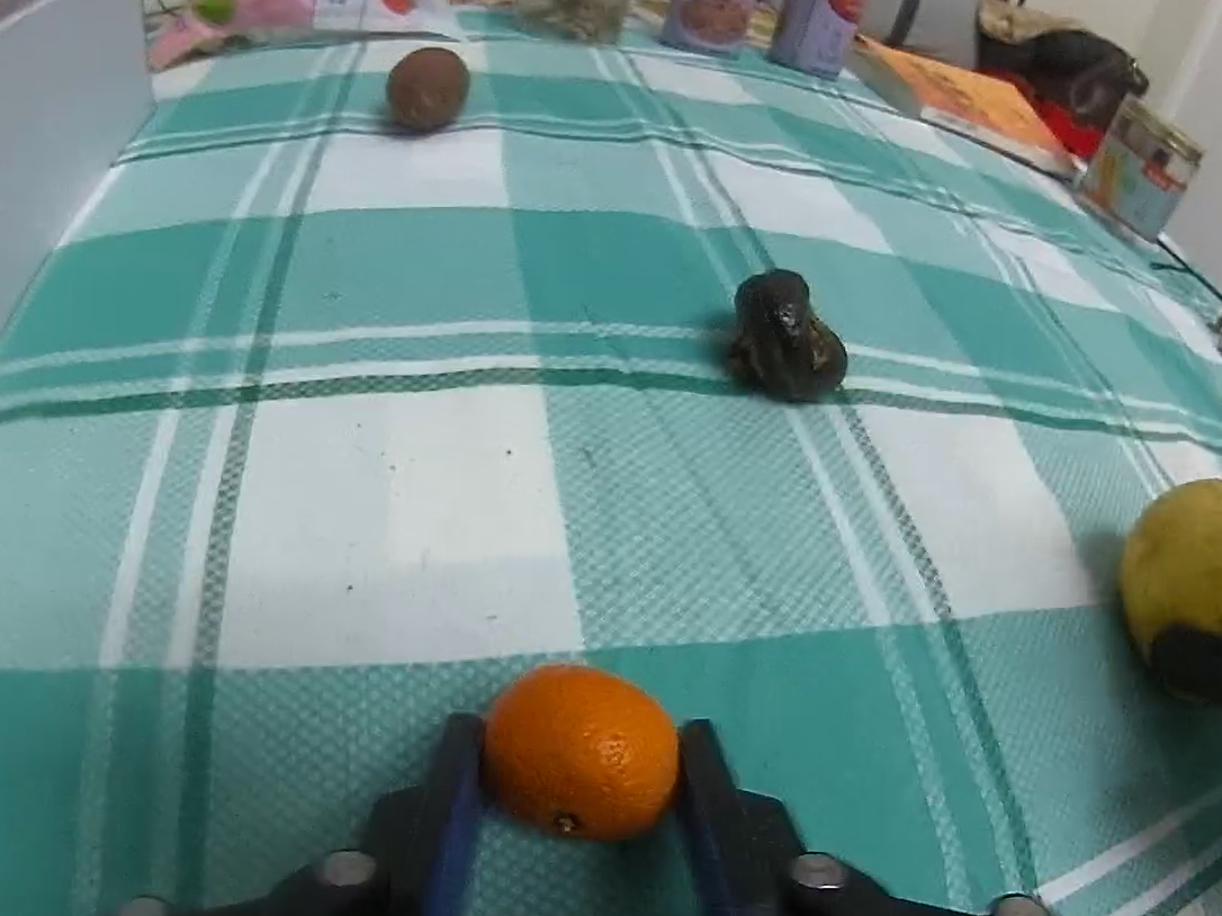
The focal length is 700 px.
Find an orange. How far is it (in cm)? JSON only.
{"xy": [580, 752], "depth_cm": 9.6}
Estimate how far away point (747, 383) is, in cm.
19.6
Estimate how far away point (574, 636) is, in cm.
14.3
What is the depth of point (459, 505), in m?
0.157
